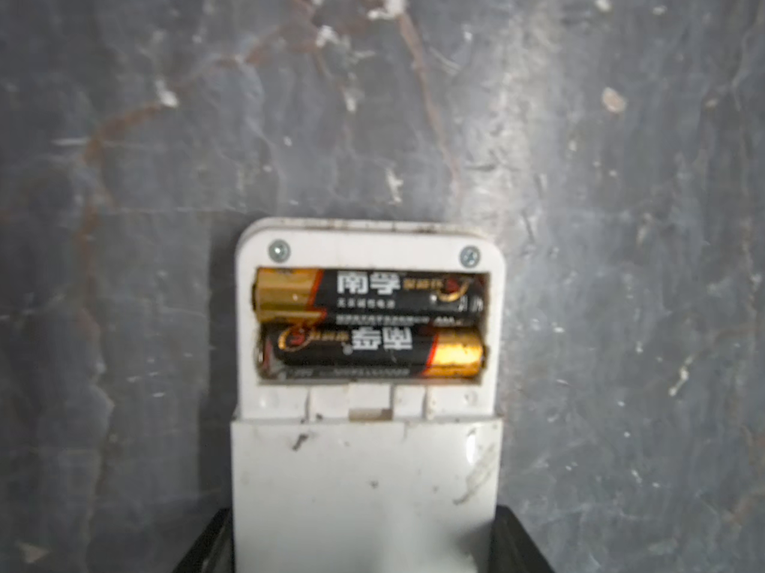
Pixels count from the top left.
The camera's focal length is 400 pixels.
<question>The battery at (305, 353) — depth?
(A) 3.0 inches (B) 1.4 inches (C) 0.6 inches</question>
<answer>(A) 3.0 inches</answer>
